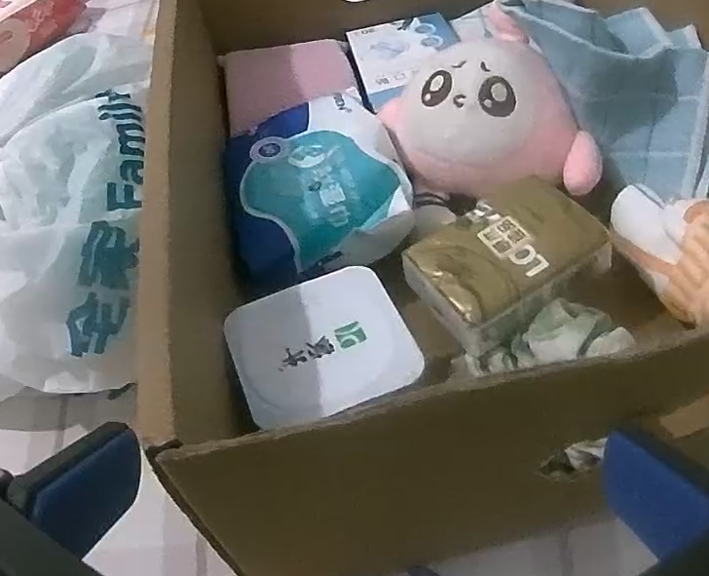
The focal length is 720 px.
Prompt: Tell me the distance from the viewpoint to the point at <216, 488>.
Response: Roughly 18.1 cm

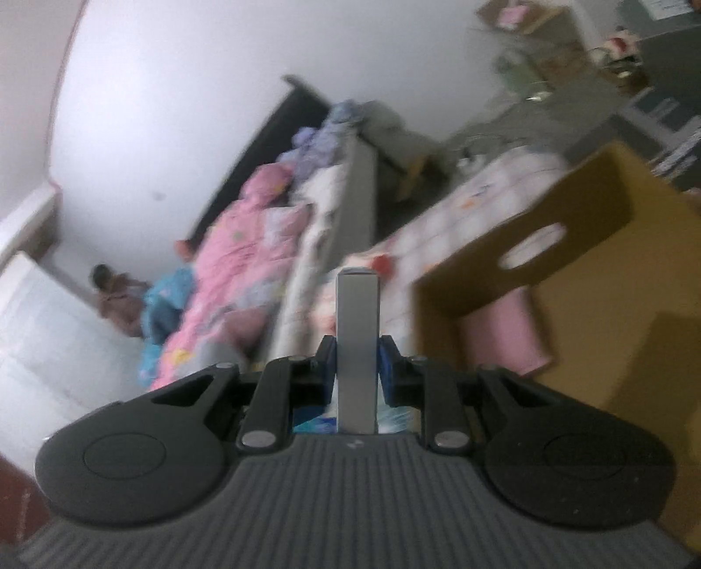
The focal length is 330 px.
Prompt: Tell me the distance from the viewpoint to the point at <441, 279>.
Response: Roughly 35.8 cm

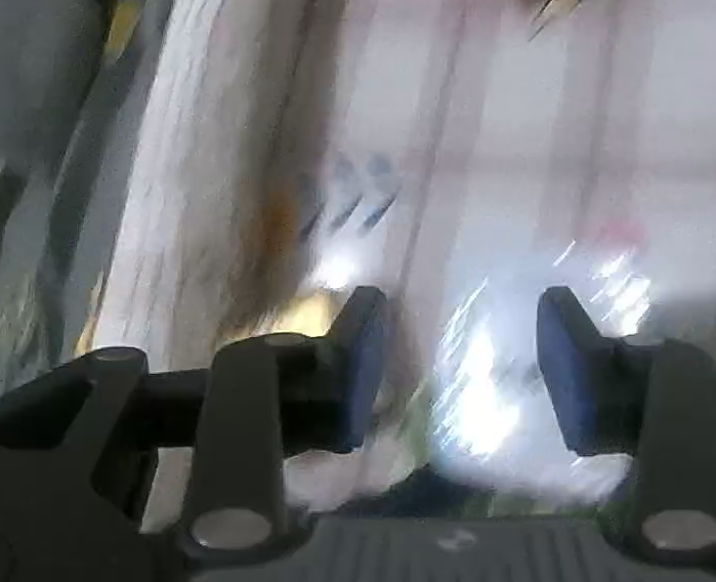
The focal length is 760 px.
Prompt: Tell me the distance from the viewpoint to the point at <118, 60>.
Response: Roughly 47.3 cm

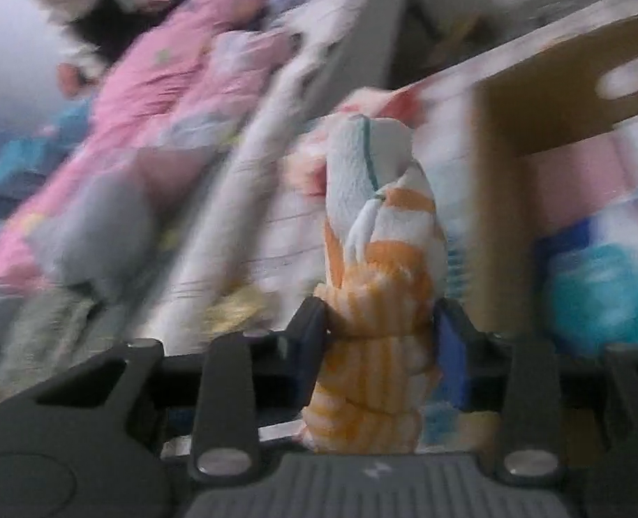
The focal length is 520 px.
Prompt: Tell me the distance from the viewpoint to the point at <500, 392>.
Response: Roughly 8.9 cm

